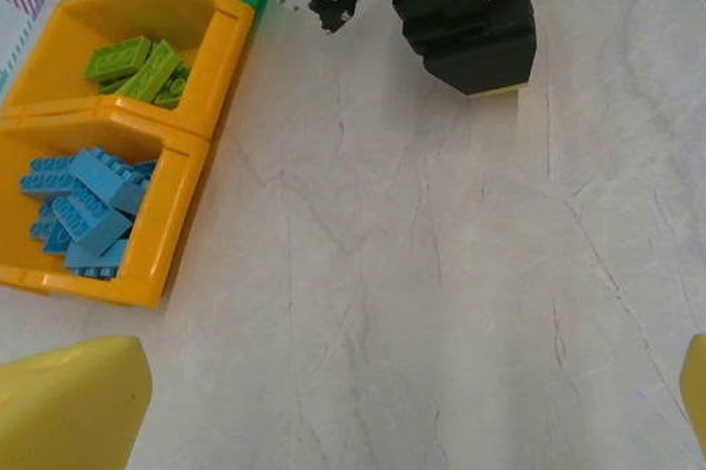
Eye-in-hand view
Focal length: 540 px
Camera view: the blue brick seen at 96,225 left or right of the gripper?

left

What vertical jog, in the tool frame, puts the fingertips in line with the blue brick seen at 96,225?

Down by 12.1 cm

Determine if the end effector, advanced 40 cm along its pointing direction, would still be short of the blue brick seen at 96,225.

No

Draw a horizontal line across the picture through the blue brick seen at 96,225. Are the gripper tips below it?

Yes

